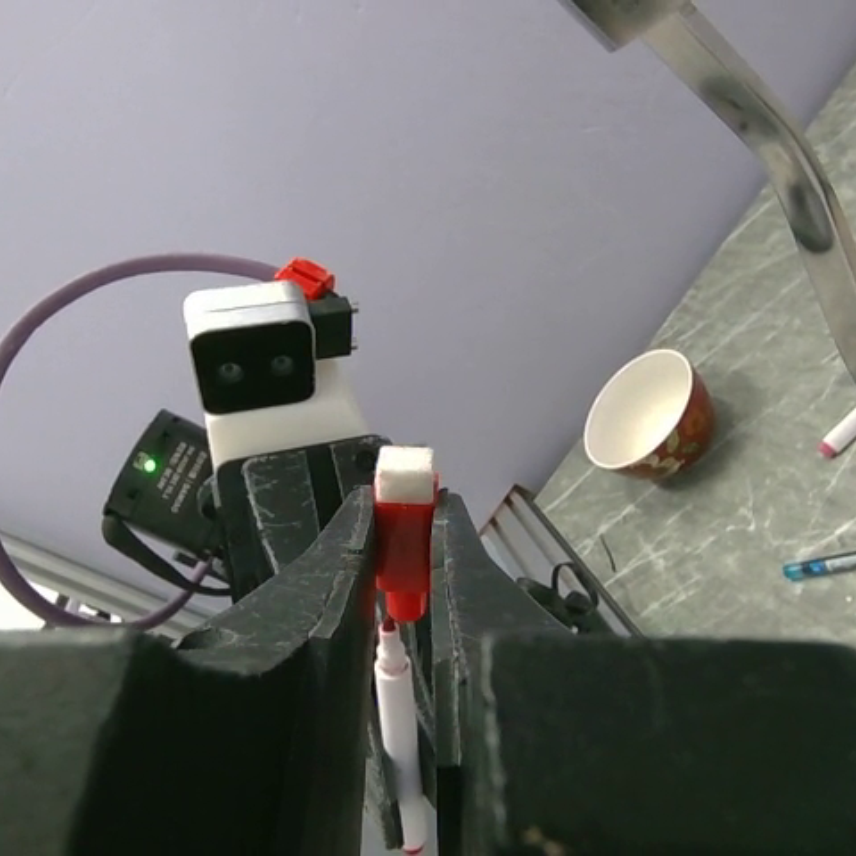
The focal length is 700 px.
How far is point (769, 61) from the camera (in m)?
0.702
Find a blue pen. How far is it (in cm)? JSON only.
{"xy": [851, 557], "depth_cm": 43.4}
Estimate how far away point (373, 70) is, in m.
0.626
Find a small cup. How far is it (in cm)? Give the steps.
Position in the image: (641, 402)
Edge pixels: (585, 450), (704, 390)
Size in the image = sqrt((704 - 585)**2 + (450 - 390)**2) = 133 px
Physical size ~ 11.6 cm
Depth = focal length * physical size / size in the image = 700 * 11.6 / 133 = 61.1 cm
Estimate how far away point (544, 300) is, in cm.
73.1
